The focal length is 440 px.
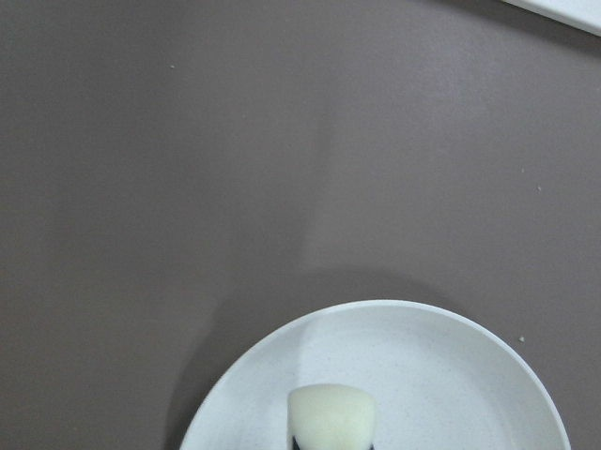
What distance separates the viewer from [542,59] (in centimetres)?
27.0

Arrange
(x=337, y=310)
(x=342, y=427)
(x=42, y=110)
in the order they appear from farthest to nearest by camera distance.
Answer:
1. (x=42, y=110)
2. (x=337, y=310)
3. (x=342, y=427)

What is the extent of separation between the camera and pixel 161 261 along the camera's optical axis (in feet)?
0.77

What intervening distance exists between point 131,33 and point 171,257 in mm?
129

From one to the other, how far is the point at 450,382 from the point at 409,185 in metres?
0.11

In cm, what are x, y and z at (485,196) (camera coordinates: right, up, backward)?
(10.8, 1.8, -25.8)

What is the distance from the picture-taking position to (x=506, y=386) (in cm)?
23.5

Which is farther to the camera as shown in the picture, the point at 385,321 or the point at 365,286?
the point at 365,286

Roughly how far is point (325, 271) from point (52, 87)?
18.2 cm

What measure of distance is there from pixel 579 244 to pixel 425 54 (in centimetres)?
14.6

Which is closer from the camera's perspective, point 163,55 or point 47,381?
point 47,381

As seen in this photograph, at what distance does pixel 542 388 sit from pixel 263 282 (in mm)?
159

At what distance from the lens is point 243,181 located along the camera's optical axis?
24.5 centimetres

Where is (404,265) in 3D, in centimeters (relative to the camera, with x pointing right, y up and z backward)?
(5.9, -2.2, -24.9)

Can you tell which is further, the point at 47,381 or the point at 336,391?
the point at 47,381

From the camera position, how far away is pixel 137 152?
241 mm

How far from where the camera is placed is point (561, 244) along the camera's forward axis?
0.851ft

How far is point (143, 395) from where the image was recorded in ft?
0.75

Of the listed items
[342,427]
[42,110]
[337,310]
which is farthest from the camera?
[42,110]

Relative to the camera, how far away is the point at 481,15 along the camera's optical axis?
26.9cm

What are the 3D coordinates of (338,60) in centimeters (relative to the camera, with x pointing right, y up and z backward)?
(2.2, 9.8, -25.7)

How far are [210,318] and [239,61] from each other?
146 mm

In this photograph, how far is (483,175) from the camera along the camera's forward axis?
25.9 cm
